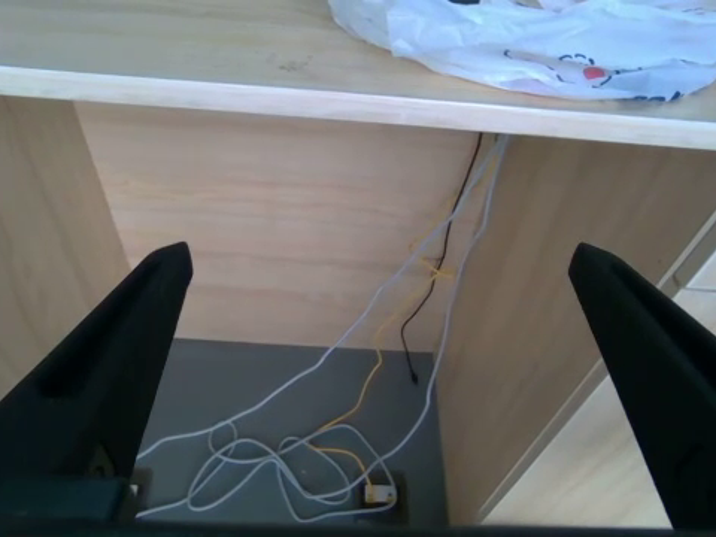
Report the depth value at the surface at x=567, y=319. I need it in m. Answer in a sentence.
The camera sees the surface at x=567, y=319 at a depth of 0.562 m.
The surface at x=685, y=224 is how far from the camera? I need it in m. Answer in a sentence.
Along the camera's viewing axis, the surface at x=685, y=224 is 0.400 m out.
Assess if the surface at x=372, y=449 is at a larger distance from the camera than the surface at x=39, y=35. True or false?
True.
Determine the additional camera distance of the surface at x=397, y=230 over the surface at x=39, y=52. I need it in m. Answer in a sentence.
The depth of the surface at x=397, y=230 exceeds that of the surface at x=39, y=52 by 0.610 m.
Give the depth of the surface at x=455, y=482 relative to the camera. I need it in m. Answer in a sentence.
The camera depth at the surface at x=455, y=482 is 0.958 m.
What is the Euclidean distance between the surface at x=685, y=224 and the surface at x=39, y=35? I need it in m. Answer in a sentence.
A straight line from the surface at x=685, y=224 to the surface at x=39, y=35 would be 0.497 m long.
